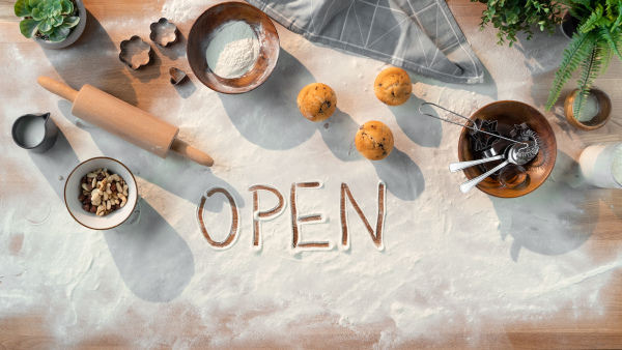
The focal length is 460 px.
**Tell me if the small white ceramic bowl seen at (x=77, y=192) is nearer to the camera than 60 centimeters. Write 1 for yes and 0 for no.**
0

**Distance of the metal utensil in bowl seen at (x=510, y=157) relative to the small white ceramic bowl seen at (x=77, y=192)?**
~80.2 centimeters

**the depth at the metal utensil in bowl seen at (x=510, y=157)?**
~82.3 centimeters

